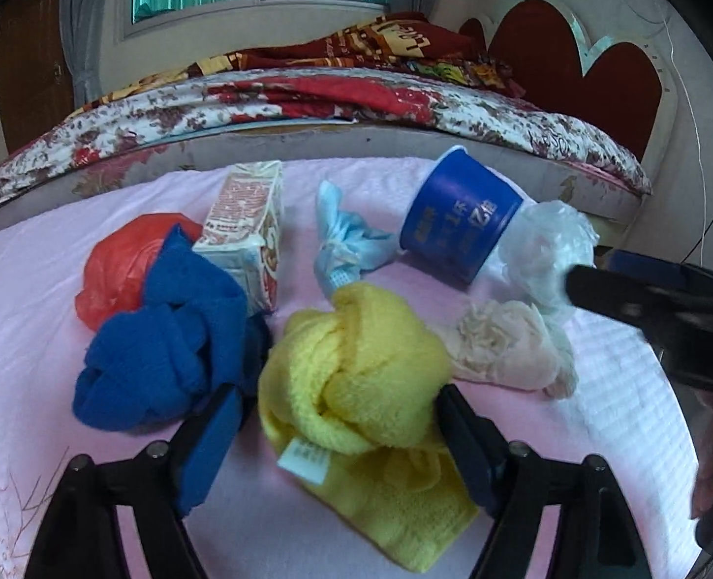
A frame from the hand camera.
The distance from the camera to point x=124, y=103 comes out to 28 centimeters.
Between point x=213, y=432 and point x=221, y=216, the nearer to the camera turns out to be point x=213, y=432.
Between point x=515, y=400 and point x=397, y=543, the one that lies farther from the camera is point x=515, y=400.
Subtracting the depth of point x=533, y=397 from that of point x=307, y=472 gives -6 centimeters.
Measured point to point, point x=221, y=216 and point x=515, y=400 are 19 centimeters apart.
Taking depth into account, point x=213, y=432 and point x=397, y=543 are 8 centimeters apart.
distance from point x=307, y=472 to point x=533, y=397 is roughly 13 centimeters
